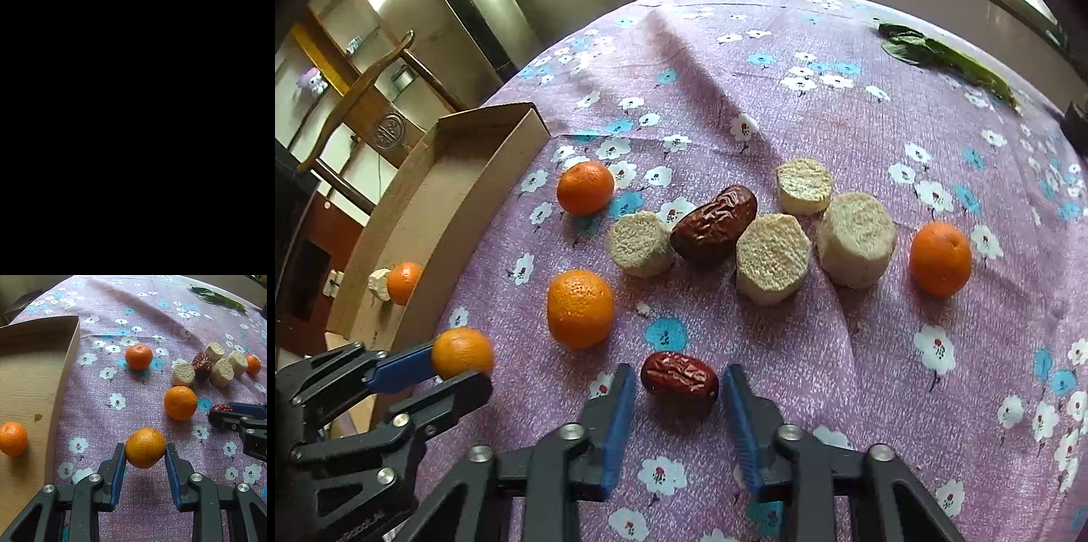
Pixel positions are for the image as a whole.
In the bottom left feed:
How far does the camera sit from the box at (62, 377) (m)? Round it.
0.14 m.

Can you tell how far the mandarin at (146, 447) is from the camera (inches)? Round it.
4 in.

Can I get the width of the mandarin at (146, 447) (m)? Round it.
0.03 m.

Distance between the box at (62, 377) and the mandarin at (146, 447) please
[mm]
111 mm.

